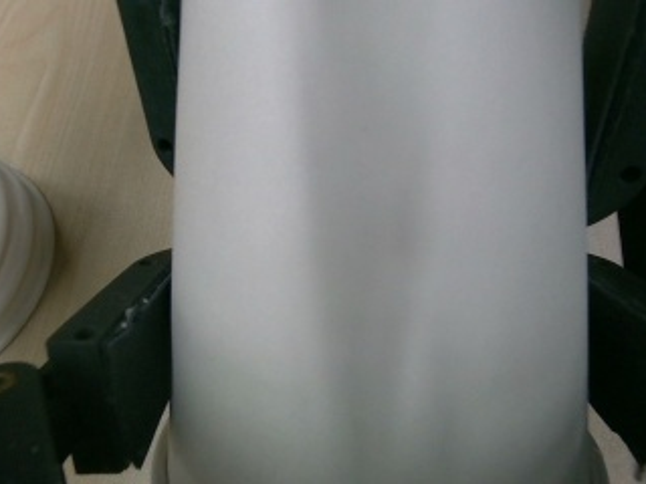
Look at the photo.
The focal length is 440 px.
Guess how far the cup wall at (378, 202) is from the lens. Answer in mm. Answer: 51 mm or so.
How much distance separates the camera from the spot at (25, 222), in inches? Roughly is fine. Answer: It's 6 in away.
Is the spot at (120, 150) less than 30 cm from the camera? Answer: Yes
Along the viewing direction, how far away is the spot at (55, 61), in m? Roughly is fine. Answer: About 0.19 m from the camera.
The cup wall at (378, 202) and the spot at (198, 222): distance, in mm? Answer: 25 mm
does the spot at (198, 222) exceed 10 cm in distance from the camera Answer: No
